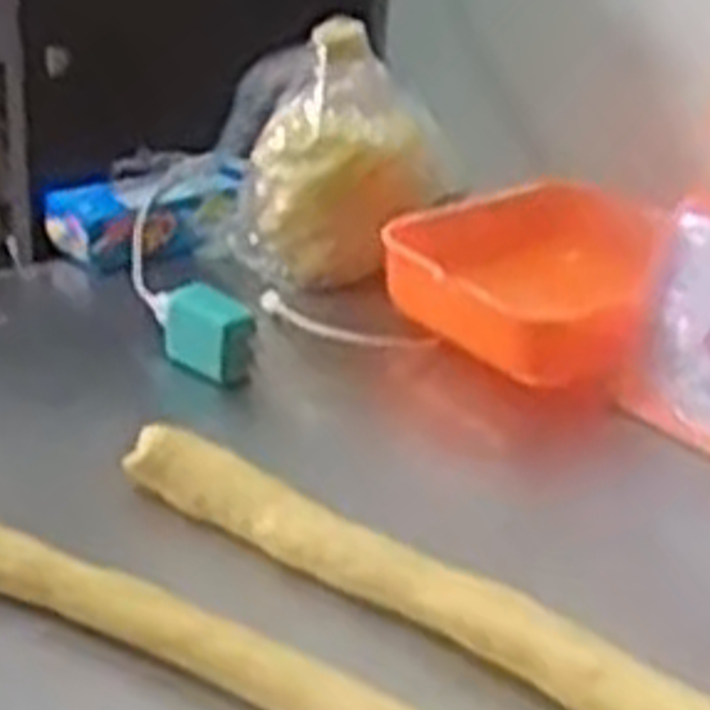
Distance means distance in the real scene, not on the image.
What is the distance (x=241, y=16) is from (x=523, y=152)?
0.205 m

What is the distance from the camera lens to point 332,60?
38.73 inches

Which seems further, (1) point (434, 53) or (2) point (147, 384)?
(1) point (434, 53)

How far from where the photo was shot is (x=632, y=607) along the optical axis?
0.814 meters

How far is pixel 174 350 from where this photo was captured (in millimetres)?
934

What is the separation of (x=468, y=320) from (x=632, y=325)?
0.085 metres

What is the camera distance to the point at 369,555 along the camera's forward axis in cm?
74.2

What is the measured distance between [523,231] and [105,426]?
26.5cm

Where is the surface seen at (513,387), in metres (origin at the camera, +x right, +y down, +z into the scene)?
(0.083, 0.017, 0.909)

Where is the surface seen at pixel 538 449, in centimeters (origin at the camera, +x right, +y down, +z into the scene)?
(9.3, 4.8, 88.4)

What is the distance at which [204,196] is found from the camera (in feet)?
3.570

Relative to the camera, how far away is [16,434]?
3.188 feet

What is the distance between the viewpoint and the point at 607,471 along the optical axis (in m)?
0.866

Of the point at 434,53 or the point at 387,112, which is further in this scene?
the point at 434,53

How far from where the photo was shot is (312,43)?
98.2 cm

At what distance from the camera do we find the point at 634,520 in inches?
33.18

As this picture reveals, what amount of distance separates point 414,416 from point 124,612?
10.07 inches

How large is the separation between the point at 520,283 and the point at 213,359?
195 mm

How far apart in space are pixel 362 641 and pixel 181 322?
275mm

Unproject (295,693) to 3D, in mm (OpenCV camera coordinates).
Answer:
(-23, 131, 673)
